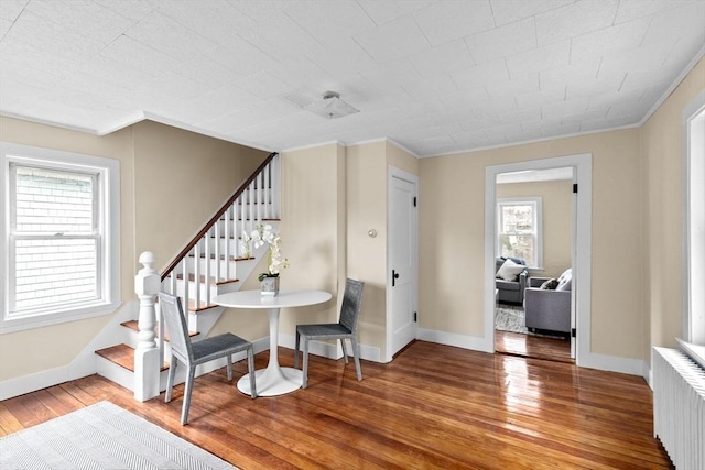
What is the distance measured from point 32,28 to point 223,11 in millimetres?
977

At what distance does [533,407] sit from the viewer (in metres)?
2.77

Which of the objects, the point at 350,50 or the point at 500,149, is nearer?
the point at 350,50

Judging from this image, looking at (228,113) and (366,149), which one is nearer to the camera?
(228,113)

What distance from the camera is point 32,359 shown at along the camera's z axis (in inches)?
122

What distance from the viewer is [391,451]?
2.22m

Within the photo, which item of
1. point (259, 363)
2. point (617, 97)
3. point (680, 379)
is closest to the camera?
point (680, 379)

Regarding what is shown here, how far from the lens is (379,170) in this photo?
3.79m

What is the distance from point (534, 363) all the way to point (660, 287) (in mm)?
1429

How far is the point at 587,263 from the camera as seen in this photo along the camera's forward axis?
359 cm

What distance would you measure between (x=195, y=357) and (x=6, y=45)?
2.18 meters

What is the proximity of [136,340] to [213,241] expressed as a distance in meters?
1.43

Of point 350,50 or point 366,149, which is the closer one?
point 350,50

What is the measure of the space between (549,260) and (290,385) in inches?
239

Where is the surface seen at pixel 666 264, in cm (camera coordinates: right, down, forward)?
(238, 22, 265)

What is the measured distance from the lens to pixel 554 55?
2002mm

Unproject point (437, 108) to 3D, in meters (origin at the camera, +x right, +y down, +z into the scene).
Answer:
(0.69, -1.03, 2.85)

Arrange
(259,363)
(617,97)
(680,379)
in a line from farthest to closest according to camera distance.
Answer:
(259,363) → (617,97) → (680,379)

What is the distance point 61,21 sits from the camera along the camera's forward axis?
1.66m

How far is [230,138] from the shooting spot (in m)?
3.68

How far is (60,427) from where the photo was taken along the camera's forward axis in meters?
2.50

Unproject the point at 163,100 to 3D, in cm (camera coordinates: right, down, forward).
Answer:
(-142, -101, 264)

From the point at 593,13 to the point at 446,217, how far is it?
9.58 ft
